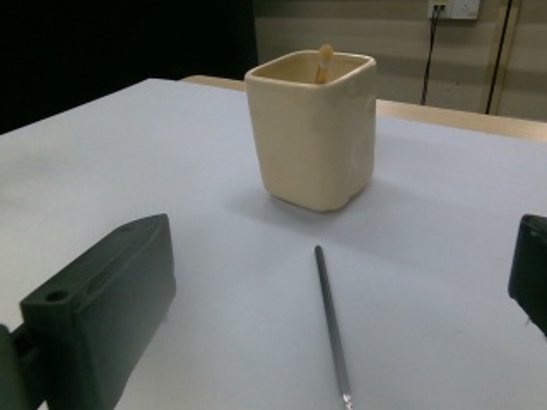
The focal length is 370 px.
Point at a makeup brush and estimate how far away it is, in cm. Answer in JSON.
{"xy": [325, 50], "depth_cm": 22.5}
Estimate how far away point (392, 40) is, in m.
1.461
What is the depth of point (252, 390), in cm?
19.3
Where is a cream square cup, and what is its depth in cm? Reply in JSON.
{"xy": [313, 118], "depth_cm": 25.5}
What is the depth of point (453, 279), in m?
0.243
